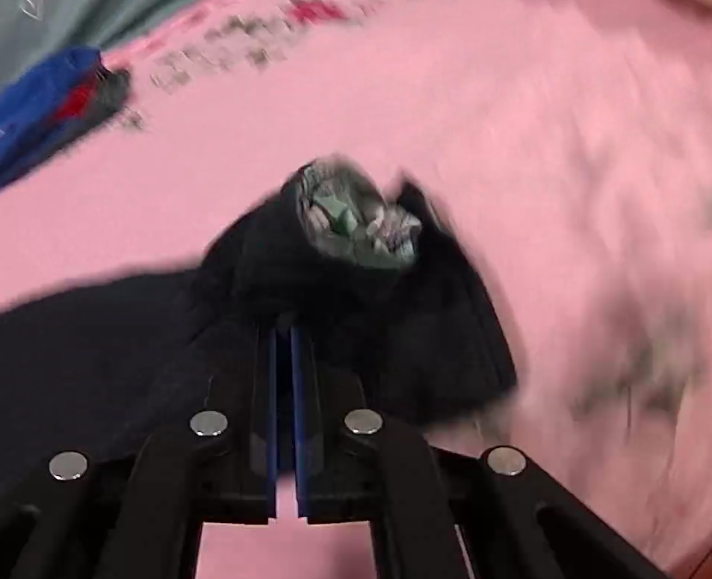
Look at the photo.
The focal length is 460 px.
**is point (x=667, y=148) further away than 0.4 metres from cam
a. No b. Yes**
a. No

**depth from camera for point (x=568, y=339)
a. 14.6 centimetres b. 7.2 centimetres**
a. 14.6 centimetres

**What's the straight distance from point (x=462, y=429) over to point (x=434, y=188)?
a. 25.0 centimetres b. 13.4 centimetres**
b. 13.4 centimetres

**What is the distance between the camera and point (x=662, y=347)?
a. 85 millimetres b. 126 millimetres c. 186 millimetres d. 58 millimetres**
b. 126 millimetres

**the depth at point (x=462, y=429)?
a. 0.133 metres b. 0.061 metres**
a. 0.133 metres

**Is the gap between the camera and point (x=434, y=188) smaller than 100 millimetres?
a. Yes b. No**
b. No

